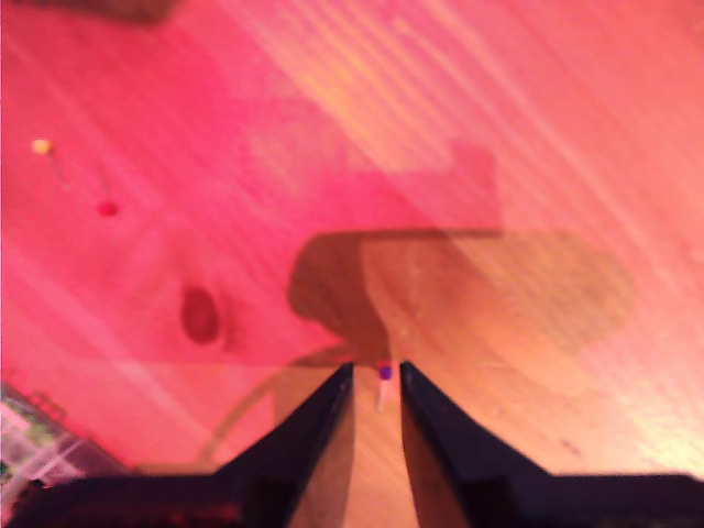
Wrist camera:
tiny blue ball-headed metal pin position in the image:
<384, 373>
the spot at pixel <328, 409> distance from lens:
103 millimeters
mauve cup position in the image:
Mauve cup not visible
